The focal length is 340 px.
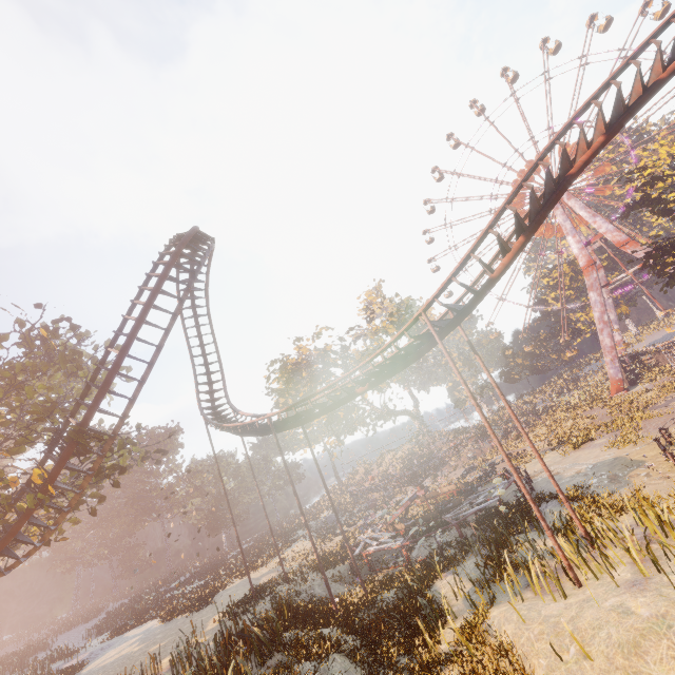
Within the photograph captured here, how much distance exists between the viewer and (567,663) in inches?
295

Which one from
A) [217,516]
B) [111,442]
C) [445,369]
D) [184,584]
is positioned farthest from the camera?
[445,369]

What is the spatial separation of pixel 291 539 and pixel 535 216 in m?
41.6

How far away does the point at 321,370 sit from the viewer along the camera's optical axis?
54.4 metres

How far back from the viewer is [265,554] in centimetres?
3469

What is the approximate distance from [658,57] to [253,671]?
2551 centimetres

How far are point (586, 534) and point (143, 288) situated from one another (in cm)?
2117

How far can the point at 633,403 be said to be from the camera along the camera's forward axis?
31.8 meters

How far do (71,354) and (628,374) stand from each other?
5669 cm

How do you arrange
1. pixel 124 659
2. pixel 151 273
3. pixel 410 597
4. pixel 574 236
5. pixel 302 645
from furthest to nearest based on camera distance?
1. pixel 574 236
2. pixel 124 659
3. pixel 151 273
4. pixel 410 597
5. pixel 302 645

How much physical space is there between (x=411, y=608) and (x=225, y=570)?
31.2m

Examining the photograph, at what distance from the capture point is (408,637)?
11391 mm

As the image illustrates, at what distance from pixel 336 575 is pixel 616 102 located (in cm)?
2615

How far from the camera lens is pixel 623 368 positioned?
42688 mm

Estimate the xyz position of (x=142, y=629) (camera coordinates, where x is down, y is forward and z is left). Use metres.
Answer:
(23.67, 27.39, 15.79)

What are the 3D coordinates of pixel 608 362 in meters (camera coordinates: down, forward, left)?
(3.07, 41.84, -33.54)

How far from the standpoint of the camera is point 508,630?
8992 mm

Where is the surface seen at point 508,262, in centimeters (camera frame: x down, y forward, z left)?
(-263, 1176, -597)

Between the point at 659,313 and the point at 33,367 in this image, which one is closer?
the point at 33,367

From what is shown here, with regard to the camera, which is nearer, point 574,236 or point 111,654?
point 111,654

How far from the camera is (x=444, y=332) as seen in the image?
43.4 feet

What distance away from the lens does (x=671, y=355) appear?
3956cm

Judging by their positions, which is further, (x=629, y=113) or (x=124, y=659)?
(x=124, y=659)
